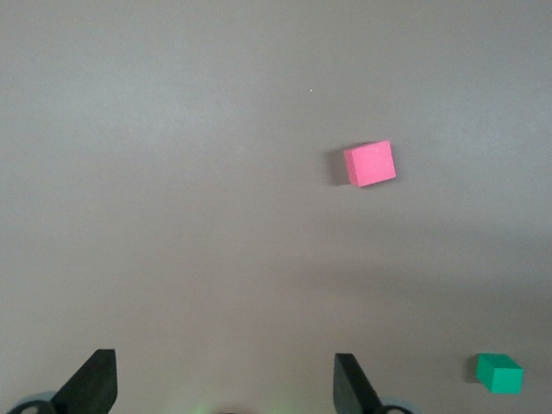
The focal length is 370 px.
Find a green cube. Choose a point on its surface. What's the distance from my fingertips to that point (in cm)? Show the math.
Where the fingertips would meet: at (225, 373), depth ≈ 16.4 cm
Green cube: at (499, 373), depth ≈ 64.5 cm
Ahead = object depth − fingertip depth = 64.5 − 16.4 = 48.1 cm
Right of the fingertips ≈ 45.1 cm
Down from the fingertips ≈ 18.3 cm
Distance = √(ahead² + right² + down²) = √(48.1² + 45.1² + 18.3²) = 68.4 cm
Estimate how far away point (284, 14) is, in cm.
59.2
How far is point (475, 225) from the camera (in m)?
0.64
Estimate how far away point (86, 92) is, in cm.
63.4
